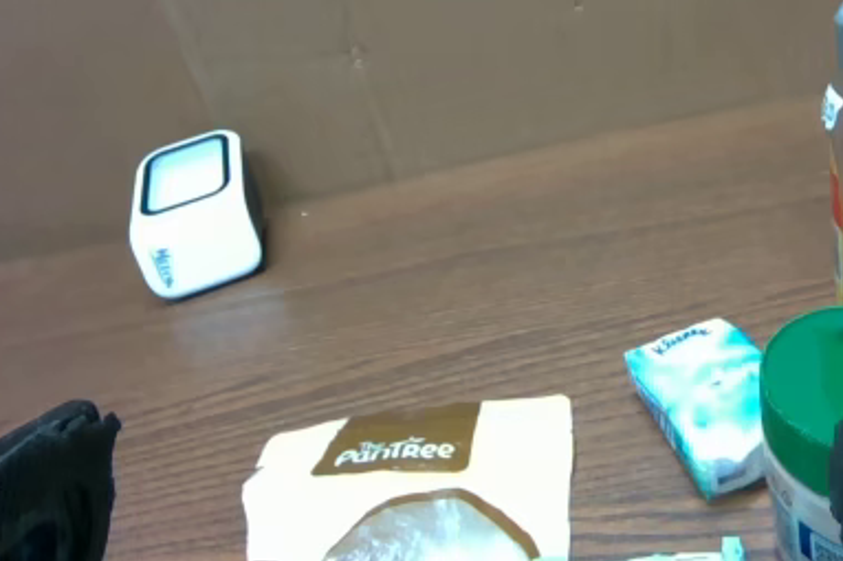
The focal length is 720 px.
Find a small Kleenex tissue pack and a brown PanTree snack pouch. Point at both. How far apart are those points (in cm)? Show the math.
Small Kleenex tissue pack: at (694, 370), depth ≈ 31.1 cm
Brown PanTree snack pouch: at (414, 493), depth ≈ 28.7 cm
Difference in the image plane ≈ 12.7 cm
Depth difference = 31.1 - 28.7 = 2.4 cm
Total distance = √(difference in the image plane² + depth difference²) = √(12.7² + 2.4²) = 12.9 cm
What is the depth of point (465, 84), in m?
0.615
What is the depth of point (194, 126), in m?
0.652
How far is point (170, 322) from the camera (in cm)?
52.8
